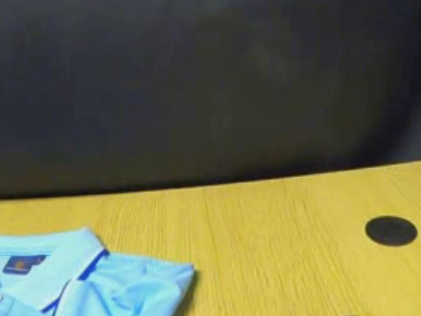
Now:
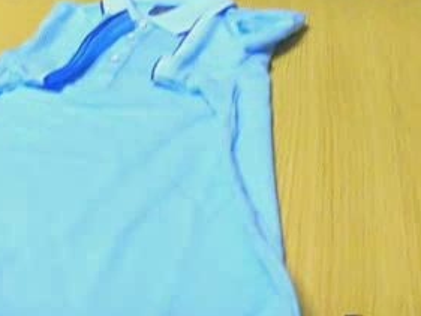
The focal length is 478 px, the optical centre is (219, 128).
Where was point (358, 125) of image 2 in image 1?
out of view
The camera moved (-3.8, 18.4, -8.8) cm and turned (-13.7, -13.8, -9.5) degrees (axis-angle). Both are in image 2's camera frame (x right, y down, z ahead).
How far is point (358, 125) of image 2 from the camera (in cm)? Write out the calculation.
Same point in image 1: out of view, so can't triangulate
Estimated depth ≈ 37.3 cm
